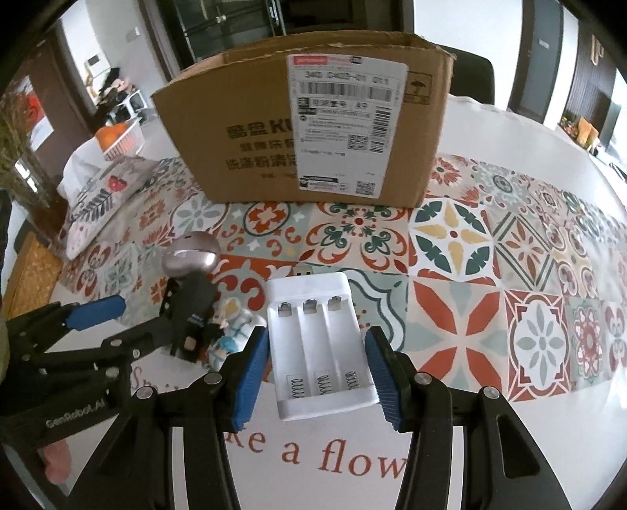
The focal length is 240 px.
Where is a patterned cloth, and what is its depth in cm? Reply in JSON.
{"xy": [499, 284], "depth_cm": 16.9}
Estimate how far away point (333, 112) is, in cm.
14.3
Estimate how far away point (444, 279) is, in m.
0.180
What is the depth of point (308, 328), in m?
0.120
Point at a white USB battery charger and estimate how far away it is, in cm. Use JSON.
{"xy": [321, 370], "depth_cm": 10.7}
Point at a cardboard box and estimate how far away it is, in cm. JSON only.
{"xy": [225, 112], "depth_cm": 14.9}
